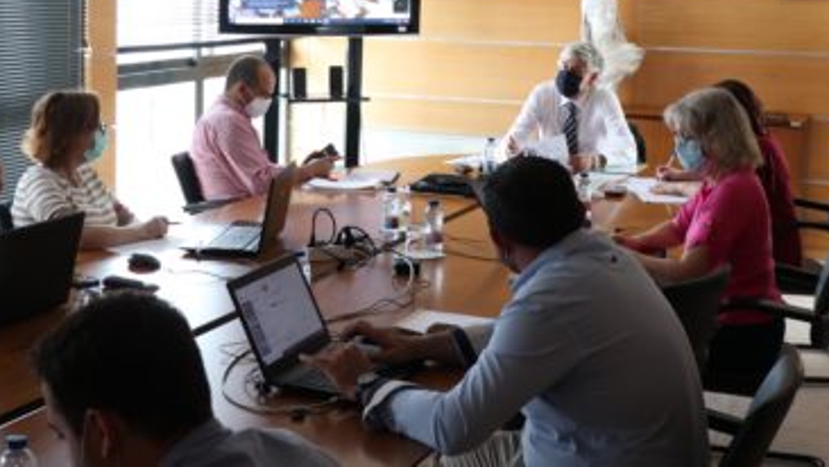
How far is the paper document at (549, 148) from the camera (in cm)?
634.8
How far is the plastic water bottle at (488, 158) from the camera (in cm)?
658.6
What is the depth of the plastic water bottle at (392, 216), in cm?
510.4
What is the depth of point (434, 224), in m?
4.844
